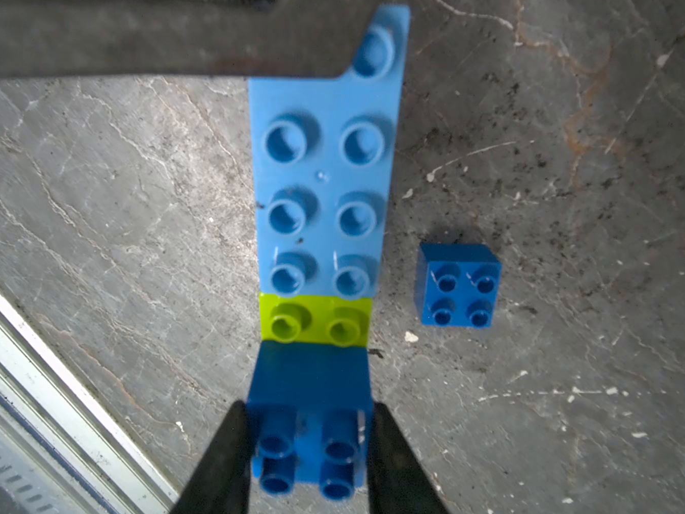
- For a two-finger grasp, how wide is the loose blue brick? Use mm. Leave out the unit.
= 34
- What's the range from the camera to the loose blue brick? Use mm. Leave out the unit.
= 153
